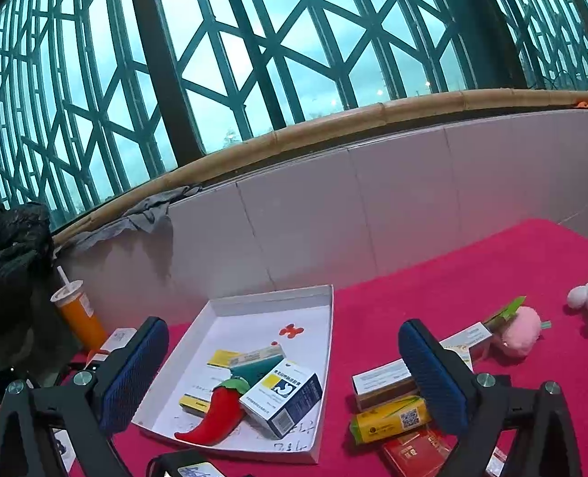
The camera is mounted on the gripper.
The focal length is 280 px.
Question: How far off is pixel (354,65) from whoever took this picture?
Answer: 606mm

Question: Does pixel (362,325) lie farther from the camera than pixel (418,438)? (yes/no)
Answer: yes

Question: What distance is there between pixel (362,325) and pixel (465,166)?
Answer: 363mm

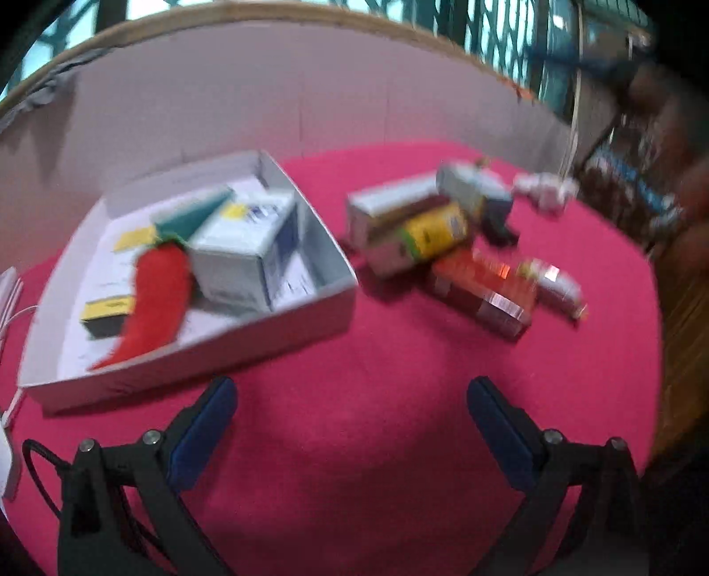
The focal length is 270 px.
Question: How far off is pixel (330,356) from whoever took this picture?
Answer: 164mm

Question: Does pixel (380,500) lie farther from the camera than pixel (200,409)? (yes/no)
Answer: yes

Question: What distance is there between pixel (435,249) and pixel (247,455)?
Answer: 175mm

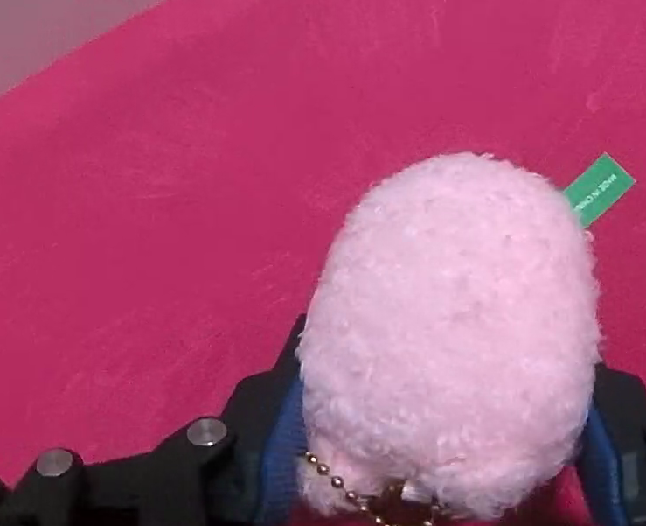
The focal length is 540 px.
Question: How far off is pixel (327,443) from whoever took this picture?
Answer: 95mm

Question: Does pixel (433,165) lie farther from the camera than pixel (368,17)? (yes/no)
Answer: no

Question: What distance is there between pixel (433,165) and pixel (253,141)?
Answer: 113mm

